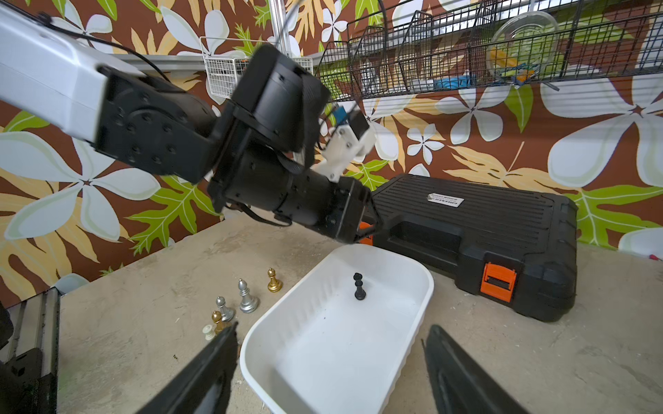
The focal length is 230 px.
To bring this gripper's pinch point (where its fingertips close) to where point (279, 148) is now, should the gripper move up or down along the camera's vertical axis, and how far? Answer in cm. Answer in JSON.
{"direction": "up", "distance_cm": 9.7}

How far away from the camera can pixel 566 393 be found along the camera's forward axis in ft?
0.795

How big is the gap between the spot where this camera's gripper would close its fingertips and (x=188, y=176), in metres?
0.154

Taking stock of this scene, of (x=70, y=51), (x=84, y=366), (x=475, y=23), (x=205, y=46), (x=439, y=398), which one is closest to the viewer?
(x=439, y=398)

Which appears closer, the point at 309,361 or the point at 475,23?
the point at 309,361

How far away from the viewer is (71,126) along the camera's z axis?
161 mm

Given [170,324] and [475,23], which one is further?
[475,23]

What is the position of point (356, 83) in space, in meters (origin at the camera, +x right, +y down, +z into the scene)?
(0.074, -0.312, 0.633)

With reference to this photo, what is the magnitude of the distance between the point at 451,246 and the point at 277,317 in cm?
29.8

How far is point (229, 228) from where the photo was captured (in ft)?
2.152

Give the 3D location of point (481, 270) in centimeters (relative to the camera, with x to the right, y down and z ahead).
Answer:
(21.7, 8.7, 33.2)

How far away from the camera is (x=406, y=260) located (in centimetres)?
35.2

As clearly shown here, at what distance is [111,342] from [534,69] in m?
0.748

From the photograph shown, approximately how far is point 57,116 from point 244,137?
0.121 m

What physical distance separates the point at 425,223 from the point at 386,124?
1.126 ft

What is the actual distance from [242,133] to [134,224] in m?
0.588

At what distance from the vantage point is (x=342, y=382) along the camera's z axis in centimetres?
27.5

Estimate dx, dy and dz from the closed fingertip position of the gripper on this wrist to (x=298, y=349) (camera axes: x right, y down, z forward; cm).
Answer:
(-4.3, 13.2, 22.2)

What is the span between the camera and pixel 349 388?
0.880ft

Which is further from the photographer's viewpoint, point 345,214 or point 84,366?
point 84,366

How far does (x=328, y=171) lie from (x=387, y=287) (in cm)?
22.1

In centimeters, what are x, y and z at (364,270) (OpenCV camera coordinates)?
(6.0, 10.5, 40.7)

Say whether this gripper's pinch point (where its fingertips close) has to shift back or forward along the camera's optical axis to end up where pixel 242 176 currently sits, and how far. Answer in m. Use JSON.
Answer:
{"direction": "forward", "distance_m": 0.099}

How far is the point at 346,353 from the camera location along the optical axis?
0.997ft

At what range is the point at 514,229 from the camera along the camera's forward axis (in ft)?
1.214

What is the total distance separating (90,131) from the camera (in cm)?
16.3

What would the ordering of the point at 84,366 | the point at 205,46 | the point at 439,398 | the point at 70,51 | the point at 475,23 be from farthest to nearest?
the point at 205,46 → the point at 475,23 → the point at 84,366 → the point at 70,51 → the point at 439,398
